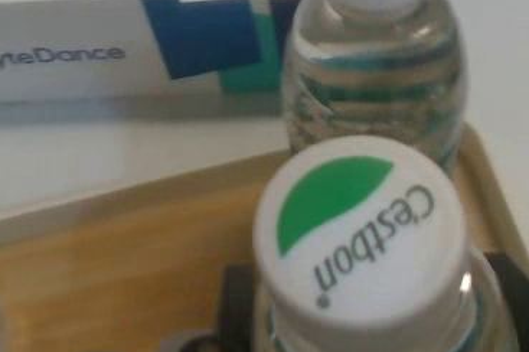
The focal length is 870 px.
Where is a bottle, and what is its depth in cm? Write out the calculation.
Position in the image: (374, 65)
Endpoints: (297, 10), (458, 32)
Span in pixels = sqrt((458 - 297)**2 + (32 - 10)**2) = 162 px
Real span ~ 4.8 cm
Distance = focal length * real span / span in pixels = 870 * 4.8 / 162 = 25.8 cm
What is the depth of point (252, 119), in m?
0.428
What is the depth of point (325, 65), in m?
0.254
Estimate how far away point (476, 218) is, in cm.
38.2
